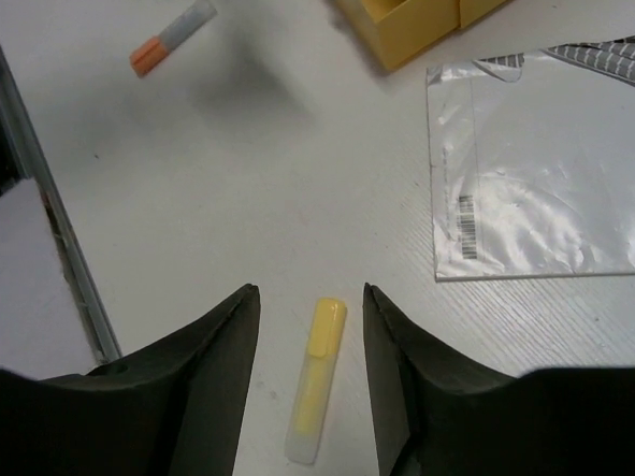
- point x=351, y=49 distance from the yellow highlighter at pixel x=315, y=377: 303 mm
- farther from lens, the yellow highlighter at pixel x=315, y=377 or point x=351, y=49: point x=351, y=49
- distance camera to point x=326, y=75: 408 mm
